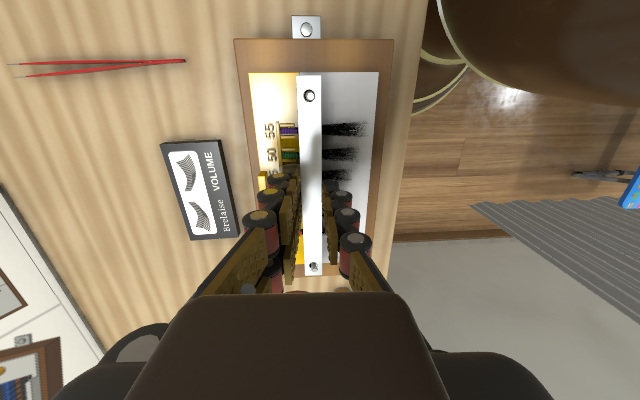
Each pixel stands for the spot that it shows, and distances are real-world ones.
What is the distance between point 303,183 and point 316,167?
0.02 metres

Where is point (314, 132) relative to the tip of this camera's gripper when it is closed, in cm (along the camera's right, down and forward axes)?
(0.2, -4.8, -0.6)

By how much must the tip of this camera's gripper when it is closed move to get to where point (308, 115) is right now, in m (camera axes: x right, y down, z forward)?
(-0.001, -0.058, -0.011)

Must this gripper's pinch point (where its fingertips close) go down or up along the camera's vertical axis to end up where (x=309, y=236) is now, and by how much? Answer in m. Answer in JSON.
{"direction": "down", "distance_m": 0.030}

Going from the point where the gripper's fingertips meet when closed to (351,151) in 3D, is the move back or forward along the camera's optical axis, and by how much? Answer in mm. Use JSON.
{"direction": "forward", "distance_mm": 20}

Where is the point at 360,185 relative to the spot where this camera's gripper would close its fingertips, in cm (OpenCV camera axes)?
(4.1, -1.3, 3.3)

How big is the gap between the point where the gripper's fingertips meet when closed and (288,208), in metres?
0.06

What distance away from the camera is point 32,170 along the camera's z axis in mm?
224

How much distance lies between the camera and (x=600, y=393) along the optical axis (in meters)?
0.59

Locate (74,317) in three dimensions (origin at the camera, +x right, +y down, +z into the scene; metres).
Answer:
(-0.307, 0.147, 0.294)

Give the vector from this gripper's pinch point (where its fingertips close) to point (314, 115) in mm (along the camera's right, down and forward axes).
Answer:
(3, -58, -11)

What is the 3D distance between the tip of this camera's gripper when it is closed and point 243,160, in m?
0.10

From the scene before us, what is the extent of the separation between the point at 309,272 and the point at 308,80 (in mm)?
157

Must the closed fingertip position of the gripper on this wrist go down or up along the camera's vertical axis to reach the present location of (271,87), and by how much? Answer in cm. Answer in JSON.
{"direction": "up", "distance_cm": 8.0}

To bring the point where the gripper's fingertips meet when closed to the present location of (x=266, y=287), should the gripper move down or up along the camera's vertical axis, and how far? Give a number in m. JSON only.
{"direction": "down", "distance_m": 0.037}

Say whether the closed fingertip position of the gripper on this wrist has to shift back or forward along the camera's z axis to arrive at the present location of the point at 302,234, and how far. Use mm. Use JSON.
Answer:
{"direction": "forward", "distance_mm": 50}

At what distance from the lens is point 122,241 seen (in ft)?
0.86

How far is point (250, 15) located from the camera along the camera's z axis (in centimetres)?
18.5

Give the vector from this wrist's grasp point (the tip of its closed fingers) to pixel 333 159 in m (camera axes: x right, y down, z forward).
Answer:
(0.017, -0.034, 0.022)
